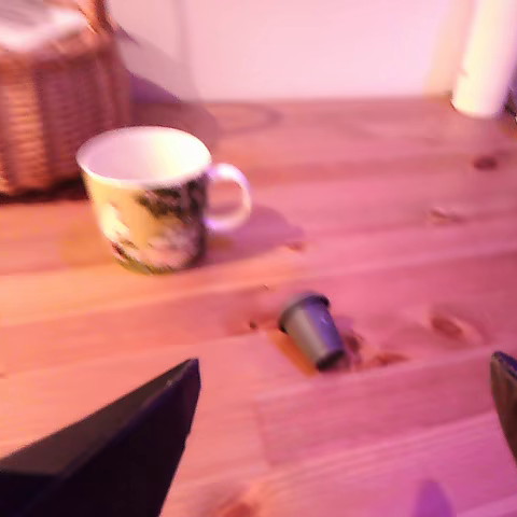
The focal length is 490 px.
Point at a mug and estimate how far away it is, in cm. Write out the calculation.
Position in the image: (166, 221)
Endpoints: (96, 217), (236, 168)
Apparent span = √((236 − 96)² + (217 − 168)²) = 148 px
Actual span ≈ 10.0 cm
Depth = focal length × actual span ÷ apparent span = 490 × 10.0 ÷ 148 = 33.1 cm
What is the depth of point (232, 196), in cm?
44.0
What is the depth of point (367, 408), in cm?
27.7
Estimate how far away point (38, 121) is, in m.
0.38
